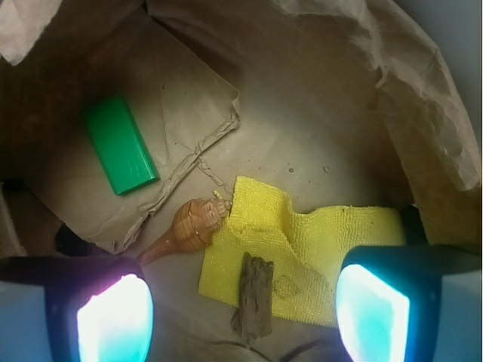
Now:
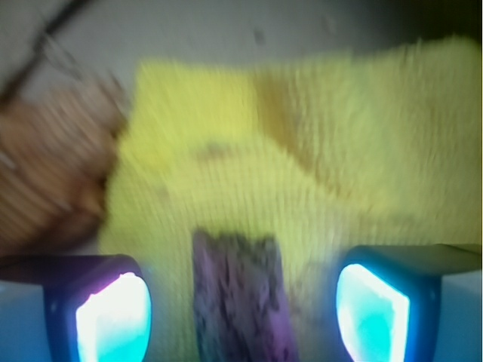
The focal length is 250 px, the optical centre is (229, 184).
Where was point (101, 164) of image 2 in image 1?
[220, 226]
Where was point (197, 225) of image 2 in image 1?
[247, 251]
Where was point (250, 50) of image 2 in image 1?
[284, 178]
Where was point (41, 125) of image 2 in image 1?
[207, 214]
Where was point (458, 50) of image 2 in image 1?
[369, 211]
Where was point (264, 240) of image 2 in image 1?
[269, 263]
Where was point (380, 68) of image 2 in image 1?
[330, 213]
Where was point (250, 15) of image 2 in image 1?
[289, 161]
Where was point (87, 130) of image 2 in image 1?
[220, 217]
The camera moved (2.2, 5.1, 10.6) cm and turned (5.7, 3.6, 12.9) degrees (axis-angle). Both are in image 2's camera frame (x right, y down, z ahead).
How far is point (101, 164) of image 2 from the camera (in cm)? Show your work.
In image 1: (220, 226)
Lens distortion: small
Without the rotation = (220, 226) rotated by (-5.7, -3.6, -12.9) degrees = (217, 255)
Parallax in x = 217 − 101 = 116 px
Pixels from centre = 217 − 229 = -12 px
Depth = (focal length × move right − pixels from centre × move ahead) / parallax = (250 × 2.2 − (-12) × 10.6) / 116 = (550 − (-127.2)) / 116 = 677.2 / 116 = 5.8 cm
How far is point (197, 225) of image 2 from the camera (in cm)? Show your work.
In image 1: (247, 251)
Lens distortion: small
Without the rotation = (247, 251) rotated by (-5.7, -3.6, -12.9) degrees = (249, 274)
Parallax in x = 249 − 197 = 52 px
Pixels from centre = 249 − 229 = 20 px
Depth = (focal length × move right − pixels from centre × move ahead) / parallax = (250 × 2.2 − 20 × 10.6) / 52 = (550 − 212) / 52 = 338 / 52 = 6.5 cm
